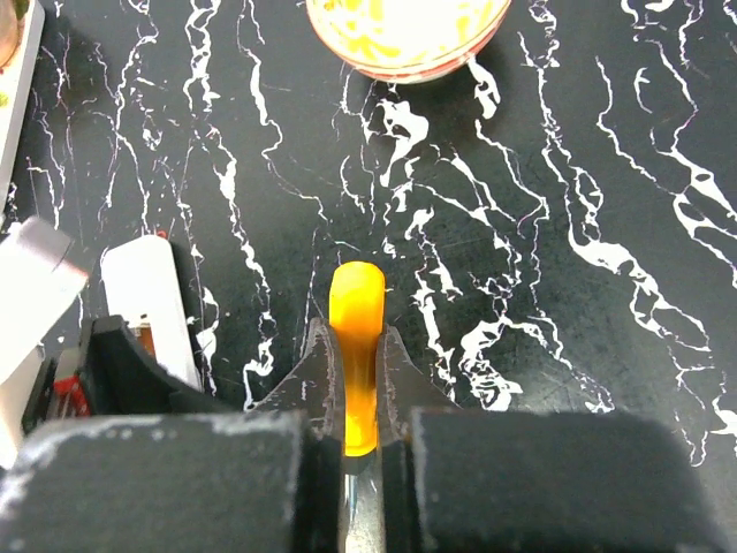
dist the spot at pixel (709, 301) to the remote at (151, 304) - 319 mm
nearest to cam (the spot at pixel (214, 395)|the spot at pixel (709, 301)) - the spot at pixel (709, 301)
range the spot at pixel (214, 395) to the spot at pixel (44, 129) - 267 mm
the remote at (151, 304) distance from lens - 287 mm
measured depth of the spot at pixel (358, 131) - 291 mm
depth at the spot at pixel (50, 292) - 133 mm
